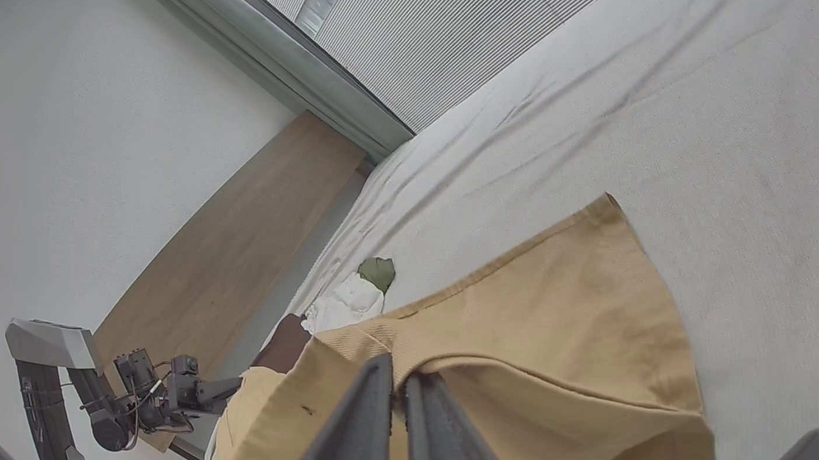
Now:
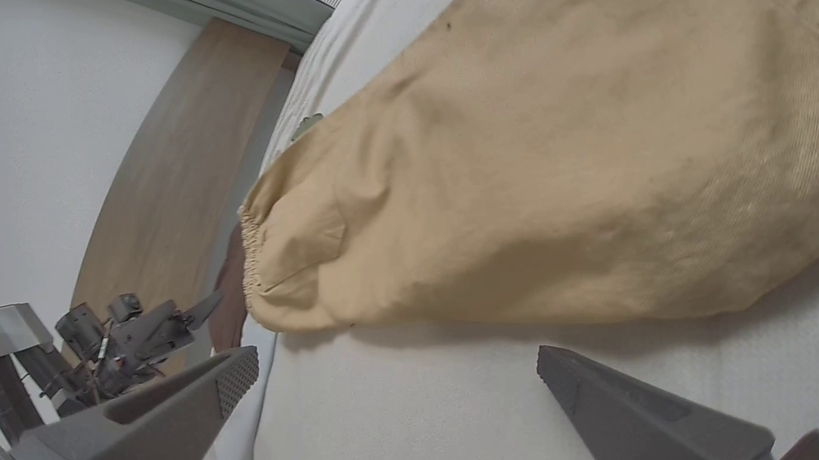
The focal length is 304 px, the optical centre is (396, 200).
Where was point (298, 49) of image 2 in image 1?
[372, 159]
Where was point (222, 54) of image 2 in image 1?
[306, 146]
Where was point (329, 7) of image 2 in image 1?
[408, 132]
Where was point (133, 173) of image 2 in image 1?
[202, 228]
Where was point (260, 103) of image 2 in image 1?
[328, 200]
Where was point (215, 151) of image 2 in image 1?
[278, 232]
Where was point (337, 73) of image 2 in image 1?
[410, 223]
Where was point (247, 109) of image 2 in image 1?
[315, 203]
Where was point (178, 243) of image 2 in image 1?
[222, 303]
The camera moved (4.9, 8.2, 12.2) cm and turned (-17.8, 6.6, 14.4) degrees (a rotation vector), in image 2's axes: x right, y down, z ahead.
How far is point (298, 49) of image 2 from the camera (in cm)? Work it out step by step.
In image 1: (372, 159)
Lens distortion: too large to triangulate
Depth ≈ 127.2 cm
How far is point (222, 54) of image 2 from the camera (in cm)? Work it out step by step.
In image 1: (306, 146)
Lens distortion: too large to triangulate
Depth ≈ 108.2 cm
